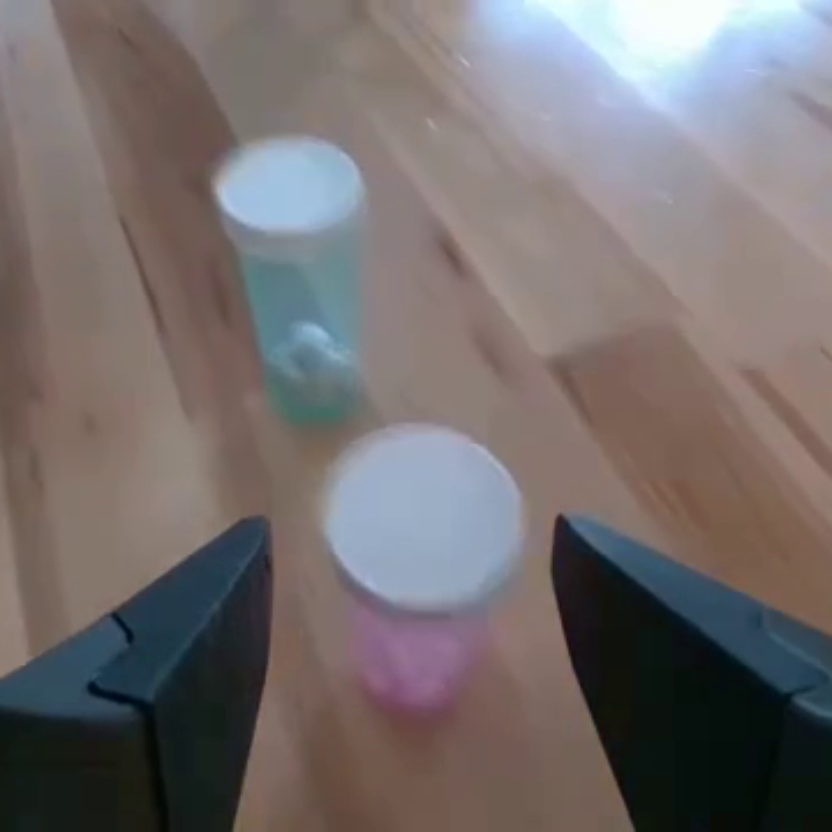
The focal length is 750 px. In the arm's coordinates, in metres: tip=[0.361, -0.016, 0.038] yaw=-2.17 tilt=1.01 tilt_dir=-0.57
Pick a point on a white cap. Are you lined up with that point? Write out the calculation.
White cap: pixel (424, 507)
Spot straight below the gripper: (425, 544)
Error right in the image: about -0.001 m
Error up in the image: about 0.001 m
Image right, in the arm's axes = (cos(yaw), sin(yaw)) = (cos(-2.17), sin(-2.17)) = (-0.564, -0.826)
Image up, in the arm's axes = (-sin(yaw), cos(yaw)) = (0.826, -0.564)
Move = error right * image right + error up * image up = -0.001 * (-0.564, -0.826) + 0.001 * (0.826, -0.564) = (0.001, 0.000) m
Target = tip + move = (0.361, -0.016) + (0.001, 0.000) = (0.362, -0.016) m
Length of the move = sqrt(0.001^2 + 0.000^2) = 0.001 m
Lined up (within 0.02 m)? 0.001 < 0.02, so yes
